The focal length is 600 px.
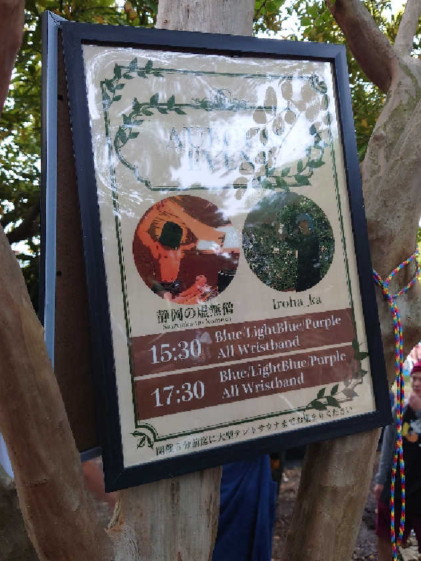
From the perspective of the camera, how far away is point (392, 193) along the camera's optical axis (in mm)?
2154

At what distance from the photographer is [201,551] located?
5.45ft

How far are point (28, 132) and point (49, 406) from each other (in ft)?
18.4

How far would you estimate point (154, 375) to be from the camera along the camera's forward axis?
157 centimetres

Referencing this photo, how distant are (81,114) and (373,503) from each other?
21.6 feet

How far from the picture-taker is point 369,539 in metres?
6.05

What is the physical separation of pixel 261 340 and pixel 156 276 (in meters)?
0.37

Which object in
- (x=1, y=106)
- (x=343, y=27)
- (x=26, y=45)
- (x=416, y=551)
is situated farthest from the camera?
(x=416, y=551)

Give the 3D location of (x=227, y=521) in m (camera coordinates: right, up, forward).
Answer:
(0.08, -1.12, 2.81)

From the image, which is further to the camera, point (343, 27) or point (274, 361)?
point (343, 27)

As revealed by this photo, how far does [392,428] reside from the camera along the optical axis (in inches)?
182

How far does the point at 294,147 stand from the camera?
1.87 meters

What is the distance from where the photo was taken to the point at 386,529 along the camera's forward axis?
4.55 meters

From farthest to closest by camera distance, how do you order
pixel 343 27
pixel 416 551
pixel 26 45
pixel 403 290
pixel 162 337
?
pixel 416 551
pixel 26 45
pixel 343 27
pixel 403 290
pixel 162 337

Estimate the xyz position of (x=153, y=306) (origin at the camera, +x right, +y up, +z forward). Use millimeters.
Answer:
(-151, -70, 1593)

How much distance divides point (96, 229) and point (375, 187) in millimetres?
1146

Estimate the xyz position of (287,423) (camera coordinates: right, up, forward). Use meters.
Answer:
(0.23, -0.42, 1.76)

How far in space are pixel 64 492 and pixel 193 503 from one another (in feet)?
1.31

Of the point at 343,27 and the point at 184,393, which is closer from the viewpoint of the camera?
the point at 184,393

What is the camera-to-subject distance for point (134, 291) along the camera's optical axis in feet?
5.17

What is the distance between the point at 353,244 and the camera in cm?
194

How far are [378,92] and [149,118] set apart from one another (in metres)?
5.15

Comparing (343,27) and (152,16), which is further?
(152,16)
